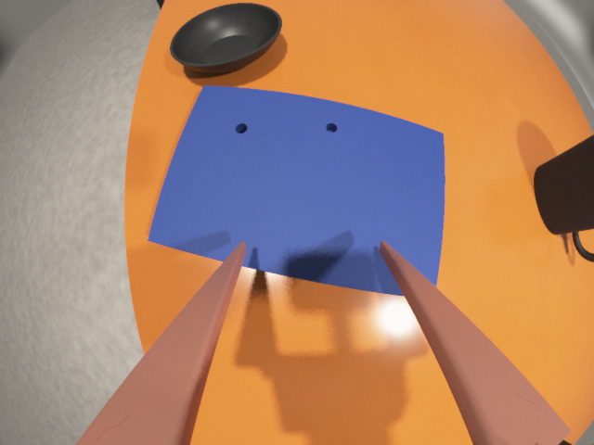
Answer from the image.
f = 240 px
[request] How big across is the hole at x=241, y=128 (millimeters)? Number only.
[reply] 9
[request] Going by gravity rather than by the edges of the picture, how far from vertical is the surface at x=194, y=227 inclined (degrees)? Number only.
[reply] 90
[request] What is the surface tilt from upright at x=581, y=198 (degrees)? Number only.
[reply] 2
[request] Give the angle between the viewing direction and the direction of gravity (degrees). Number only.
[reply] 10
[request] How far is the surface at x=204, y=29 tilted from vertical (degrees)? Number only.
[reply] 36
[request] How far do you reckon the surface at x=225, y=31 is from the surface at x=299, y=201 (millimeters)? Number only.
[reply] 212
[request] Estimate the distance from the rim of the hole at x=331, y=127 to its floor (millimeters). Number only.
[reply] 10
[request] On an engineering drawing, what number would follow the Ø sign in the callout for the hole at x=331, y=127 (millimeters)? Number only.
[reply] 8
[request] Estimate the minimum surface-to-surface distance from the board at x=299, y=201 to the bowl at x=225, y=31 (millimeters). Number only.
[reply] 14
